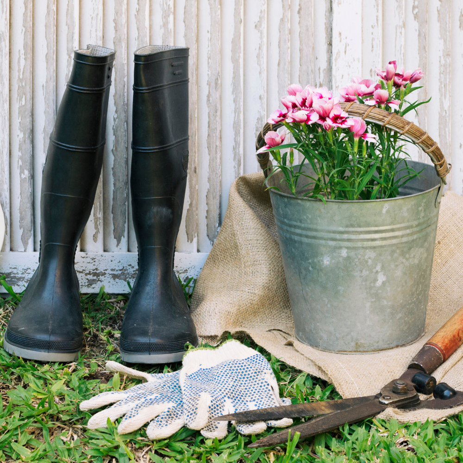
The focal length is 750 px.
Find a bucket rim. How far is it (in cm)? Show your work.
Pixel: (353, 201)
Endpoints: (271, 193), (441, 186)
Size in the image = sqrt((441 - 271)**2 + (193 - 186)**2) = 170 px
Real size ~ 21.6 cm
Depth = focal length * real size / size in the image = 750 * 21.6 / 170 = 95.3 cm
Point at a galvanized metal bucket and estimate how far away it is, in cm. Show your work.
Pixel: (359, 265)
Endpoints: (315, 347), (415, 162)
Size in the image = sqrt((415 - 315)**2 + (347 - 162)**2) = 210 px
Real size ~ 26.8 cm
Depth = focal length * real size / size in the image = 750 * 26.8 / 210 = 95.7 cm
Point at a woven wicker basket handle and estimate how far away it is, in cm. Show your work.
Pixel: (383, 122)
Endpoints: (261, 130), (436, 142)
Size in the image = sqrt((436 - 261)**2 + (142 - 130)**2) = 175 px
Real size ~ 21.1 cm
Depth = focal length * real size / size in the image = 750 * 21.1 / 175 = 90.4 cm
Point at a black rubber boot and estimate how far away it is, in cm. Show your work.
Pixel: (159, 206)
Endpoints: (154, 361), (161, 46)
Size in the image = sqrt((161 - 154)**2 + (361 - 46)**2) = 315 px
Real size ~ 42.9 cm
Depth = focal length * real size / size in the image = 750 * 42.9 / 315 = 102.1 cm
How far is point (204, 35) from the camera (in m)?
1.156
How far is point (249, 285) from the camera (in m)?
1.074
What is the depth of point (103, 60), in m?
0.981
